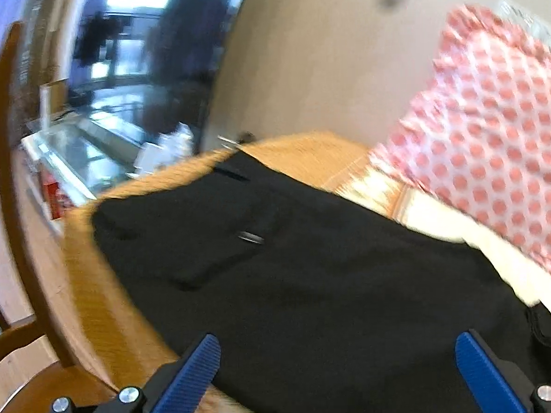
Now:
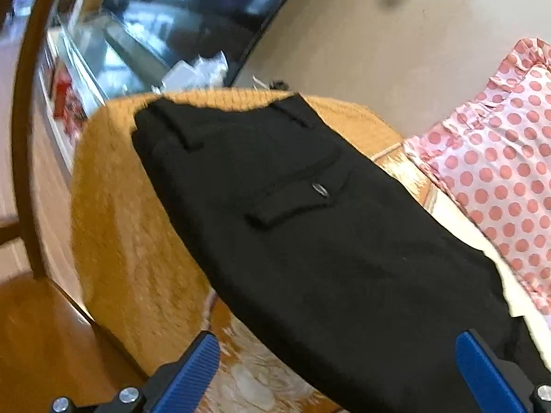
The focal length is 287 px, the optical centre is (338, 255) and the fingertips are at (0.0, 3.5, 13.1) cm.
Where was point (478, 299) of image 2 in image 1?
[473, 291]
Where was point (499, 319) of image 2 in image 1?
[507, 305]
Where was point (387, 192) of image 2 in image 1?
[332, 215]
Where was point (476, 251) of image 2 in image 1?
[452, 243]
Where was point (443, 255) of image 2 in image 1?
[409, 258]
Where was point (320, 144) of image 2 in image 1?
[253, 193]
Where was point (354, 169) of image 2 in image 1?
[290, 205]
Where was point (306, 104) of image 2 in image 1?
[248, 156]
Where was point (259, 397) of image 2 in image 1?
out of view
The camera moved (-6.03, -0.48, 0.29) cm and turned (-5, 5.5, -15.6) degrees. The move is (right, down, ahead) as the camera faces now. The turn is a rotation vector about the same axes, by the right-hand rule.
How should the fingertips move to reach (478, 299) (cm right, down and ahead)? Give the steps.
Same point in image 1: (473, 291)
Lens distortion: too large to triangulate
Estimated depth ~ 25.0 cm
Right of the camera ~ 13.4 cm
Down from the camera ~ 4.2 cm
Offset = (right, down, depth) - fingertips = (13.4, 4.2, 25.0) - (0.0, 3.5, 13.1) = (13.4, 0.7, 11.9) cm
Between the fingers? no
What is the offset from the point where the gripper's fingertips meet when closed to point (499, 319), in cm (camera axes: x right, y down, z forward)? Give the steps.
Same point in image 1: (507, 305)
Lens distortion: too large to triangulate
Estimated depth ~ 25.1 cm
Right of the camera ~ 16.2 cm
Down from the camera ~ 6.4 cm
Offset = (right, down, depth) - fingertips = (16.2, 6.4, 25.1) - (0.0, 3.5, 13.1) = (16.2, 2.9, 12.0) cm
Between the fingers? no
